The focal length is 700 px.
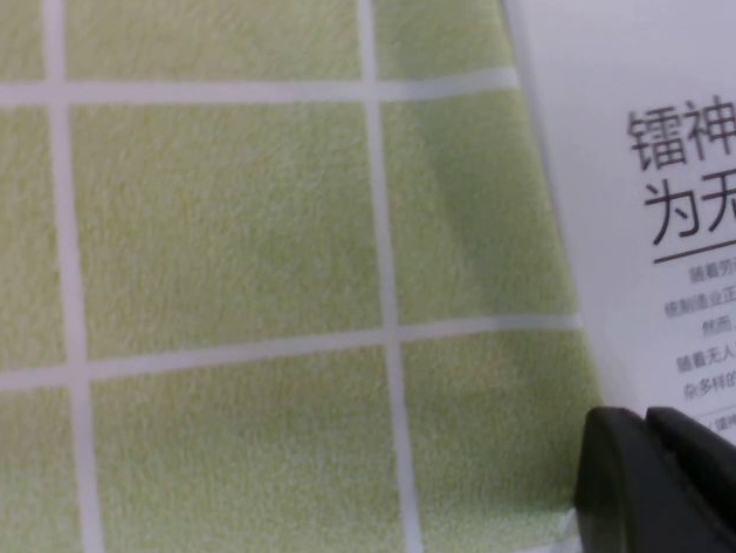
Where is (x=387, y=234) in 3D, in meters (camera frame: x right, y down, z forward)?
(0.003, -0.007, 0.122)

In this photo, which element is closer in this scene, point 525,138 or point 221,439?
point 221,439

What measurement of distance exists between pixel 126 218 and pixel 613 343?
8.9 cm

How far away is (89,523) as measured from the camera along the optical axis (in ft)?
0.344

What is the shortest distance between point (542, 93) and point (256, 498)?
8.9 centimetres

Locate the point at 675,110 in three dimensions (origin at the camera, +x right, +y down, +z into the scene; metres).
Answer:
(0.061, -0.033, 0.143)

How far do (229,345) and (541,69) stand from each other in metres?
0.077

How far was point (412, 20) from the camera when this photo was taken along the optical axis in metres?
0.127

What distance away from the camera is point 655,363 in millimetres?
136

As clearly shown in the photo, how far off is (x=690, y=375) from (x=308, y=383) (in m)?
0.075

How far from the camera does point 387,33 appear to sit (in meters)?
0.126

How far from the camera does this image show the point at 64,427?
0.344 ft

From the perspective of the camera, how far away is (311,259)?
118 millimetres

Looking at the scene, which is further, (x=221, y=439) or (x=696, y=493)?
(x=221, y=439)

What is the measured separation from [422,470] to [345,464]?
13mm

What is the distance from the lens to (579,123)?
0.446 feet

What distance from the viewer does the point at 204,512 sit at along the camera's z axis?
10.9 centimetres

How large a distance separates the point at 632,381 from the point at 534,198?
39 mm

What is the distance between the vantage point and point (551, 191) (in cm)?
13.2

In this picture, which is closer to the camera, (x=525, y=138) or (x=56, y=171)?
(x=56, y=171)

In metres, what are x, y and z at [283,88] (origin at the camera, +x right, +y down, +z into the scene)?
(-0.014, -0.032, 0.119)

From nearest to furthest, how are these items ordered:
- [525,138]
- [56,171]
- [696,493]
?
1. [696,493]
2. [56,171]
3. [525,138]

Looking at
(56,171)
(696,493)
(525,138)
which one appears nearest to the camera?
(696,493)
